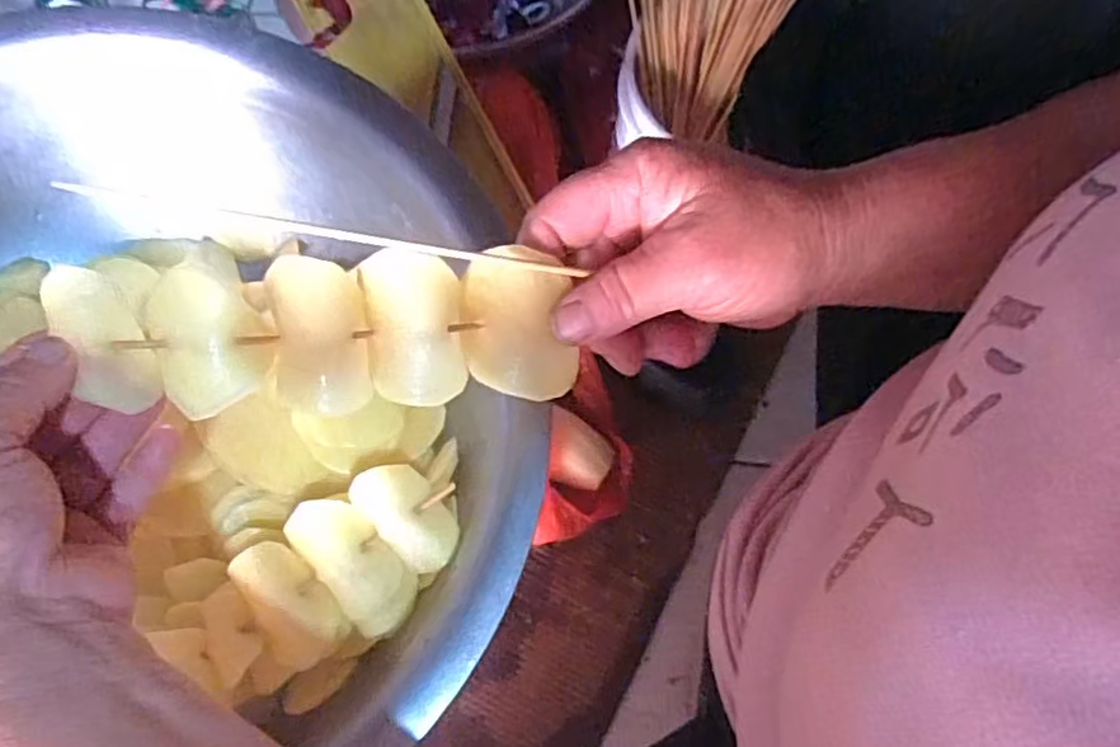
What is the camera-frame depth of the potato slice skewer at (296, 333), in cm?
27.7
